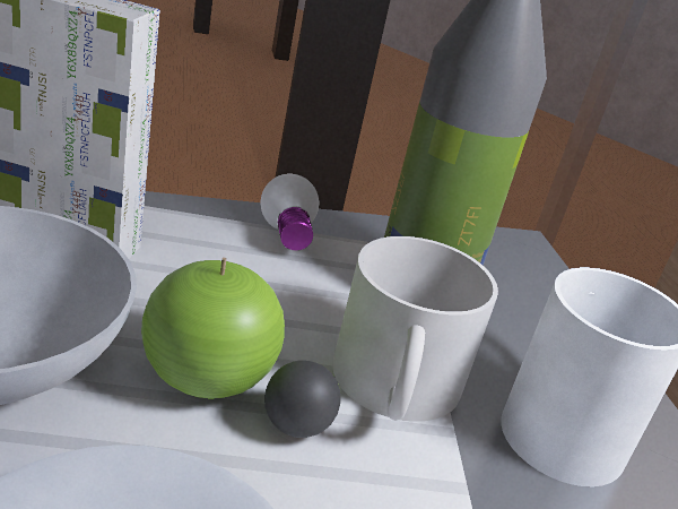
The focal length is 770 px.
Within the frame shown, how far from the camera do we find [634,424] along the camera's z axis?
0.429m

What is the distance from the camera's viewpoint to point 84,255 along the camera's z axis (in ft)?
1.588

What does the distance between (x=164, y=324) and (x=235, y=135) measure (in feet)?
6.726

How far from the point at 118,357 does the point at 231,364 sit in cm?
9.2

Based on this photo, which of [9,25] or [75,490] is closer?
[75,490]

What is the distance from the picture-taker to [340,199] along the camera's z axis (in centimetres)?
207.8

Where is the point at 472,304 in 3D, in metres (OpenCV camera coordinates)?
(0.086, 0.032, 0.494)

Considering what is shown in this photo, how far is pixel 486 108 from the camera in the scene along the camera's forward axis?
0.480 metres

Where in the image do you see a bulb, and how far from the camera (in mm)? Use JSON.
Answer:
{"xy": [290, 209], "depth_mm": 599}

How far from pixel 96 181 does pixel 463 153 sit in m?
0.241

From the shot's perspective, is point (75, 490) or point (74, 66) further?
point (74, 66)

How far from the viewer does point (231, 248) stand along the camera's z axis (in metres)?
0.601

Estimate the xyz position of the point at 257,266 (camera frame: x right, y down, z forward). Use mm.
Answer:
(-62, 9, 586)

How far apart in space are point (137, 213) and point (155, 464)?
0.728 feet

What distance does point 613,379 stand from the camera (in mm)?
410

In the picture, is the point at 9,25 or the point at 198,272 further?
the point at 9,25

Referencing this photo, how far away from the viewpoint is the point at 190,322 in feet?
1.337

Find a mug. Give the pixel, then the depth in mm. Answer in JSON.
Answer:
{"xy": [593, 374], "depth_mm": 413}

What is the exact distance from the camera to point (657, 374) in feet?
1.347
